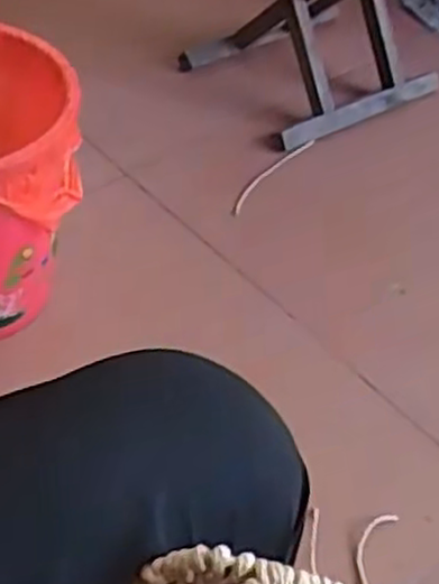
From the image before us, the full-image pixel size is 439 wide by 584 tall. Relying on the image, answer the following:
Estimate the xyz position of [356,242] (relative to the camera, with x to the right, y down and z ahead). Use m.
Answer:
(0.171, -0.062, 1.071)

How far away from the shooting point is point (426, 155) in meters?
1.217

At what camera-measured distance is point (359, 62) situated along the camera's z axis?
134.8cm

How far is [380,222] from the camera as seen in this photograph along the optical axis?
43.29 inches

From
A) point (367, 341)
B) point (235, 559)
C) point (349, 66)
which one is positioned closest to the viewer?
point (235, 559)

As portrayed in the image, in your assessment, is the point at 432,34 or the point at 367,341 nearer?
the point at 367,341

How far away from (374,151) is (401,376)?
393 millimetres

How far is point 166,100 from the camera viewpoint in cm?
118.4

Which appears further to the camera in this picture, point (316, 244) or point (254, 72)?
point (254, 72)

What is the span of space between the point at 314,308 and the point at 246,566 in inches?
28.00

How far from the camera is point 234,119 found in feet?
3.941

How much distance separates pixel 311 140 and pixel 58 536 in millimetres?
974

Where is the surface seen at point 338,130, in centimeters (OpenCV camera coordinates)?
(17.0, -23.1, 121.9)

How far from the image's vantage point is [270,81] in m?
1.247

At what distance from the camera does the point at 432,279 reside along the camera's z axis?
1041 millimetres

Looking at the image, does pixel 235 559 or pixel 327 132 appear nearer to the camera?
pixel 235 559

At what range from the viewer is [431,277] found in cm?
104.2

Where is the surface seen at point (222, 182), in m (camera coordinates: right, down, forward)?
(0.004, -0.146, 1.120)

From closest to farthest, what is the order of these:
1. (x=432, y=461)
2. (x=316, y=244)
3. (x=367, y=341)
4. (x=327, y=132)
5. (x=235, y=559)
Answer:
(x=235, y=559)
(x=432, y=461)
(x=367, y=341)
(x=316, y=244)
(x=327, y=132)

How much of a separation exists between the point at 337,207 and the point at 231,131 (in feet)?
0.628

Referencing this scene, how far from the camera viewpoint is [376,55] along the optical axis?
1304mm

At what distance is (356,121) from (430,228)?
0.736 ft

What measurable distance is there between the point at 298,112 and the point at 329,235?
248 mm
